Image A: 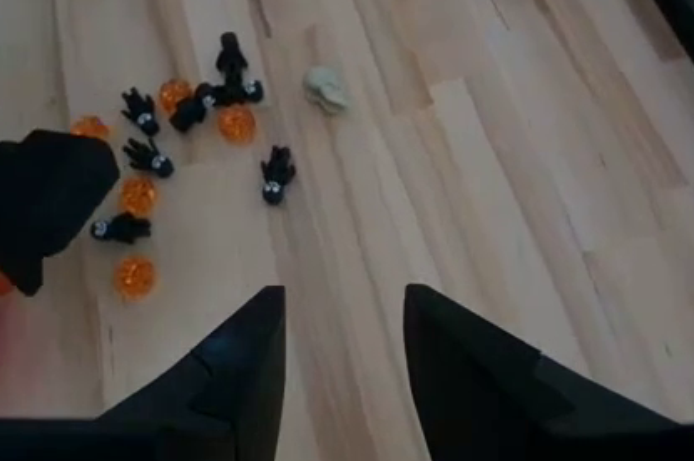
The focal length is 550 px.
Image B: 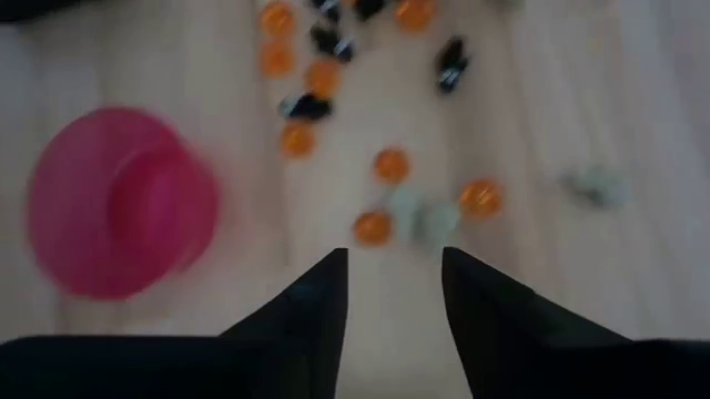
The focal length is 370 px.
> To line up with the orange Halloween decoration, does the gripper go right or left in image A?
Left.
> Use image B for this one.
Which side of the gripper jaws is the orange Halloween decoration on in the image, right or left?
Right.
